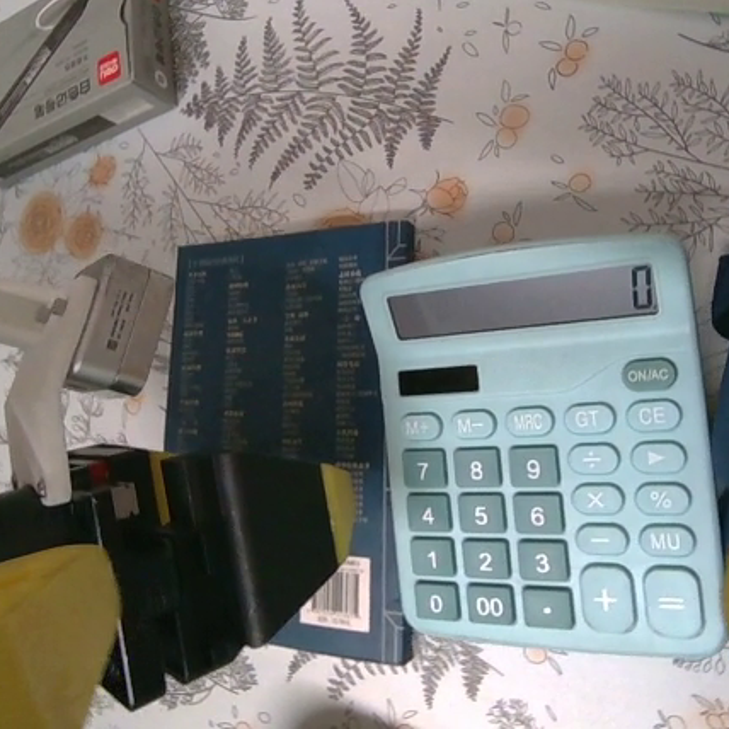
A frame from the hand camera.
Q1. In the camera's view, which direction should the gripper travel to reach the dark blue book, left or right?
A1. Left

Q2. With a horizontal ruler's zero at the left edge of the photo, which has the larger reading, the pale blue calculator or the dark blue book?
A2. The pale blue calculator

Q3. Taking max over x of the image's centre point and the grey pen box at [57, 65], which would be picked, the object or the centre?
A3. The centre

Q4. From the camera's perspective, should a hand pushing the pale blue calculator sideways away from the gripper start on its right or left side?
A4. Left

